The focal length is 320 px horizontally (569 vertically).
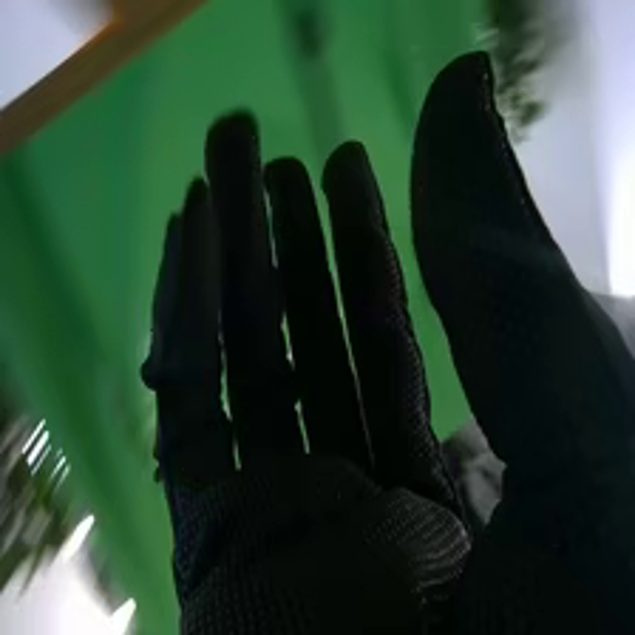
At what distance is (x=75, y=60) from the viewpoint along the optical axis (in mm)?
284

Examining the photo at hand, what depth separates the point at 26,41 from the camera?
0.24 meters
